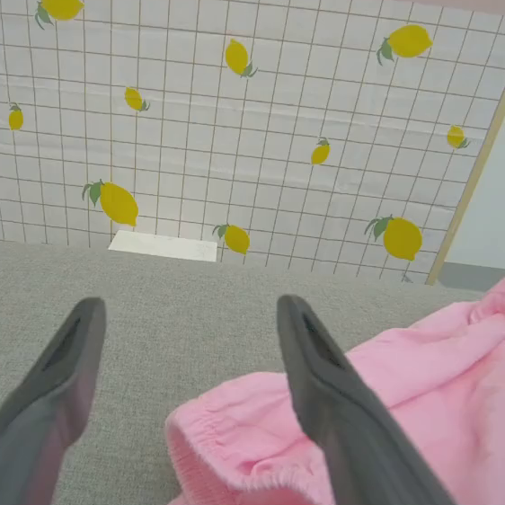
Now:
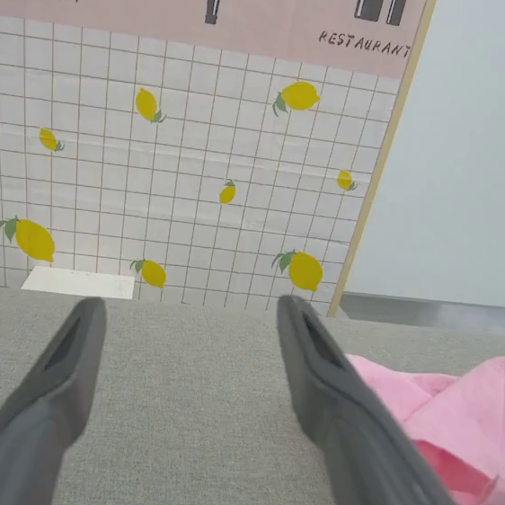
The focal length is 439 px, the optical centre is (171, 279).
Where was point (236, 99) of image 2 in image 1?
[336, 47]
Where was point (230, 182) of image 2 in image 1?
[324, 141]
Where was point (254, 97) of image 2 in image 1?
[357, 44]
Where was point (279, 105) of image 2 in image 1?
[384, 53]
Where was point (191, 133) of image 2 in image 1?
[284, 87]
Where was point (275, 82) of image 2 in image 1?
[381, 26]
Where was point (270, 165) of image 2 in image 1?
[370, 121]
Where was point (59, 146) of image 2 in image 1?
[145, 106]
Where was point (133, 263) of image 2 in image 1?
[216, 228]
